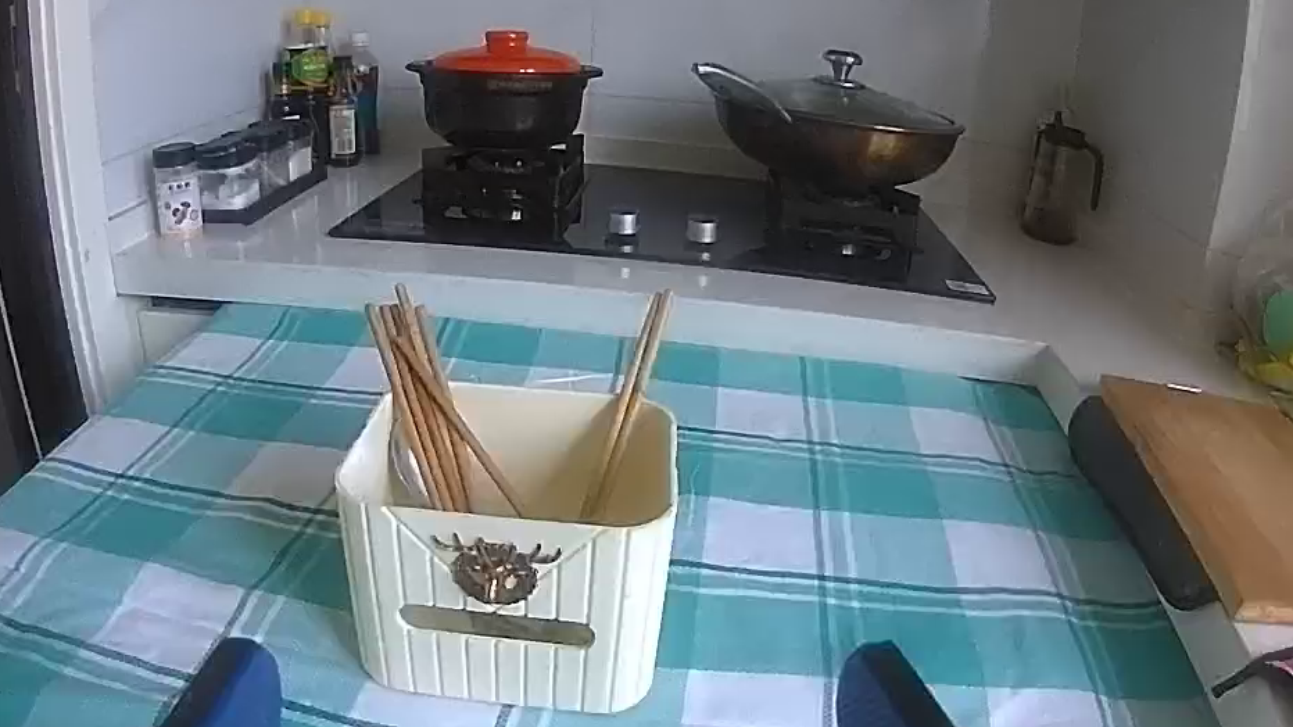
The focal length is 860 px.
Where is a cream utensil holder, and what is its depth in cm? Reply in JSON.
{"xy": [541, 606], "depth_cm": 40.0}
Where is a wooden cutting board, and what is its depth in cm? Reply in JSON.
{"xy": [1281, 539], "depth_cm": 42.5}
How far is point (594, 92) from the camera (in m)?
1.287
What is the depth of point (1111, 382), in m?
0.632
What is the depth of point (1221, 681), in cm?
38.2
